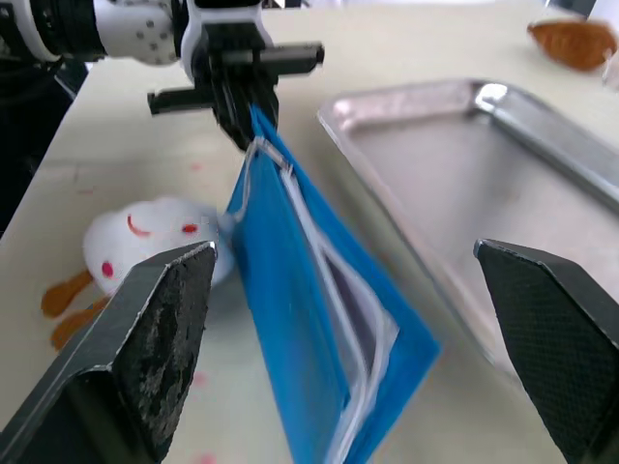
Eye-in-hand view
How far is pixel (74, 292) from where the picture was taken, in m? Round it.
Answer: Around 0.21 metres.
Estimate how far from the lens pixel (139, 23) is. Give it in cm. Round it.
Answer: Maybe 28 centimetres.
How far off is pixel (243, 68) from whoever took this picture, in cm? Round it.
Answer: Close to 24 centimetres.
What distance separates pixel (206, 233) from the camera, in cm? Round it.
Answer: About 19 centimetres from the camera.
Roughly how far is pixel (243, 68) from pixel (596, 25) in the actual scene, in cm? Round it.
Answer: I get 46 centimetres.
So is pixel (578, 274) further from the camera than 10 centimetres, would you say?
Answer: no
